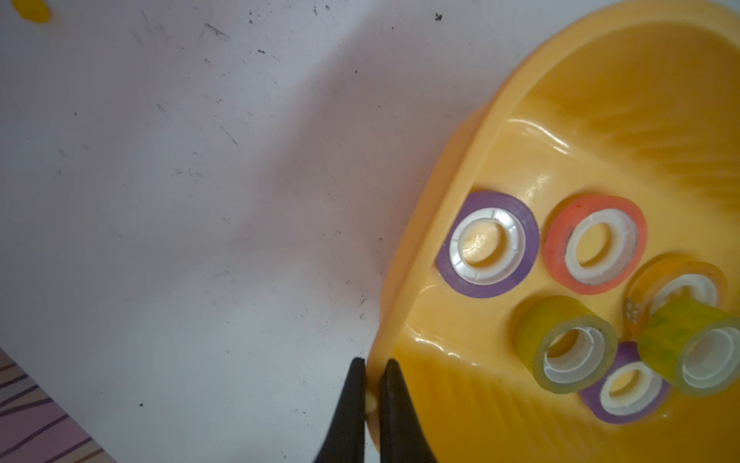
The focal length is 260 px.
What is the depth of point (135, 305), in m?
0.199
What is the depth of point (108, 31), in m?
0.162
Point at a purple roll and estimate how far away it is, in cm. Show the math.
Pixel: (486, 206)
Edge pixels: (467, 296), (515, 198)
Size in the image = sqrt((515 - 467)^2 + (296 - 198)^2) = 109 px
Real size ≈ 5.5 cm
Depth = focal length * real size / size in the image = 260 * 5.5 / 109 = 13.1 cm
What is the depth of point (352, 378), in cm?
8.2
